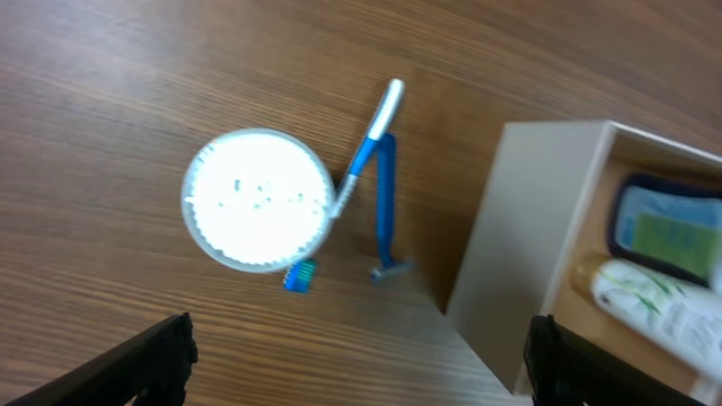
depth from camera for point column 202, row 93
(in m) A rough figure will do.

0.26

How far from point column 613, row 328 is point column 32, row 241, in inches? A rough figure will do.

20

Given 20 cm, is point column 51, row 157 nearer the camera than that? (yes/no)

no

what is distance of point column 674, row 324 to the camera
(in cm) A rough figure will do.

26

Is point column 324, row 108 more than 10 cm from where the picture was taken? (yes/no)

yes

